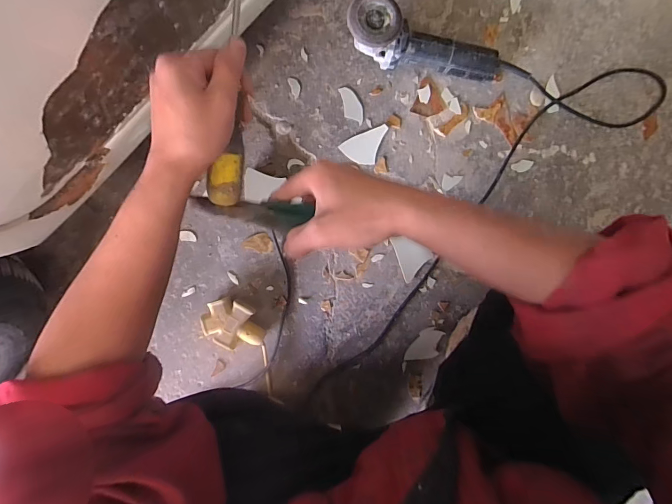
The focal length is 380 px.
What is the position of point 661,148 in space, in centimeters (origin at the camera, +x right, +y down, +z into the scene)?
(64.1, -20.4, 74.0)

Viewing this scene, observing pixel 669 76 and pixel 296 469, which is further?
pixel 669 76

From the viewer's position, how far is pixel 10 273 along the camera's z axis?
483mm

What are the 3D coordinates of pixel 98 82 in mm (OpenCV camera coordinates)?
(-199, -142, 314)

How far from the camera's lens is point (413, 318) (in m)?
0.724

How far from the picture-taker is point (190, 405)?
332mm

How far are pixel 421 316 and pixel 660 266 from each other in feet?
1.648

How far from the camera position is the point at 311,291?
71.3 cm

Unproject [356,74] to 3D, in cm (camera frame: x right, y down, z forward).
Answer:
(3.8, -33.9, 71.4)

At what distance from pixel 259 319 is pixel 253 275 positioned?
85mm

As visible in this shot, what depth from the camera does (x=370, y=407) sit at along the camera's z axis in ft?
2.346

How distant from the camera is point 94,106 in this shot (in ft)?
1.101

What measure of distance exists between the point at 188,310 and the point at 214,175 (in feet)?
1.445

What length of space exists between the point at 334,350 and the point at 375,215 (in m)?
0.487

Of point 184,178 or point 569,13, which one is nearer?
point 184,178

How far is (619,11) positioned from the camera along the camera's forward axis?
28.66 inches

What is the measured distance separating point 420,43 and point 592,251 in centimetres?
55.0

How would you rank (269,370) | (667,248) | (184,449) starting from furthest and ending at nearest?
1. (269,370)
2. (184,449)
3. (667,248)

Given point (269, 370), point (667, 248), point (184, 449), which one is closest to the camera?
point (667, 248)

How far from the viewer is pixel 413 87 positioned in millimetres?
720

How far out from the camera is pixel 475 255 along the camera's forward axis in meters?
0.280

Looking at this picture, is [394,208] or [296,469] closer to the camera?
[394,208]

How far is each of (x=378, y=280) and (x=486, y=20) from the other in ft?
1.781
